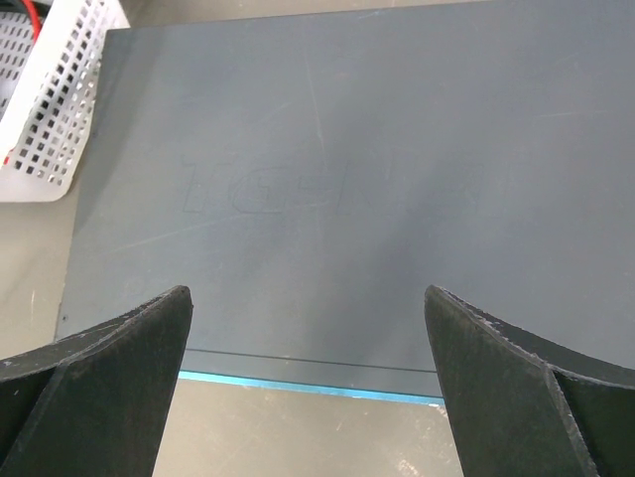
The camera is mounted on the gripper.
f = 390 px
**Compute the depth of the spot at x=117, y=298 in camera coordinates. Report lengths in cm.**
30.0 centimeters

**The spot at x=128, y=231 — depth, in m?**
0.308 meters

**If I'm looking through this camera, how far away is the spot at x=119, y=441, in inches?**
3.7 inches

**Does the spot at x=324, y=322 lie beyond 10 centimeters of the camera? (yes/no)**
Yes

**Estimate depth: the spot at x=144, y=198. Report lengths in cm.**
31.0 centimeters

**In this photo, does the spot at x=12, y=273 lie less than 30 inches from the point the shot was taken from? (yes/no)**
Yes

